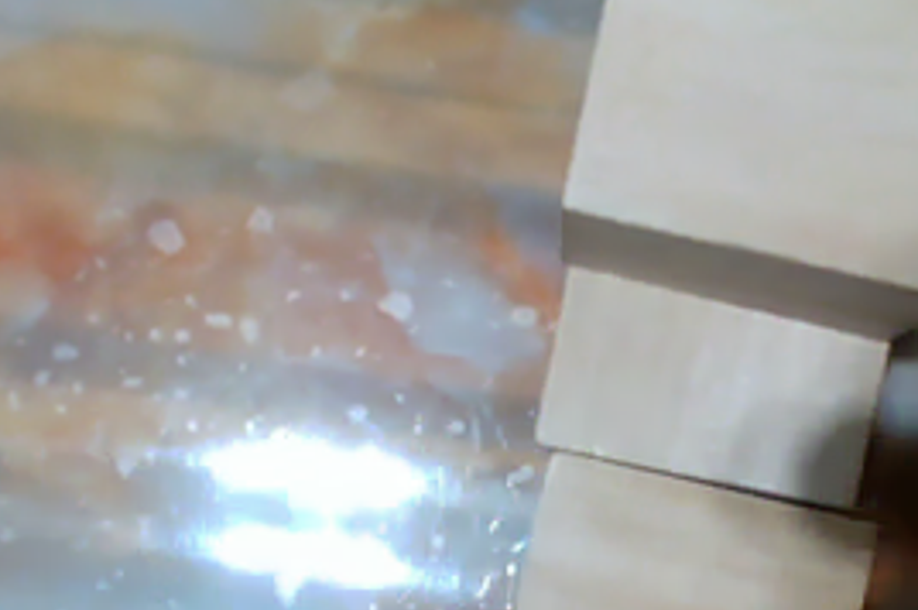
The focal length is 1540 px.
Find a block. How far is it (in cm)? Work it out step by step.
Position in the image: (700, 388)
Endpoints: (552, 354), (870, 425)
Size in pixels = √((870 − 552)² + (425 − 354)²) = 326 px
Real size ≈ 5.8 cm
Depth = focal length × real size / size in pixels = 1540 × 5.8 / 326 = 27.4 cm
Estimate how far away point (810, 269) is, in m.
0.221
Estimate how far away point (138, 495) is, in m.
0.335
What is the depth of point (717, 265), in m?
0.236
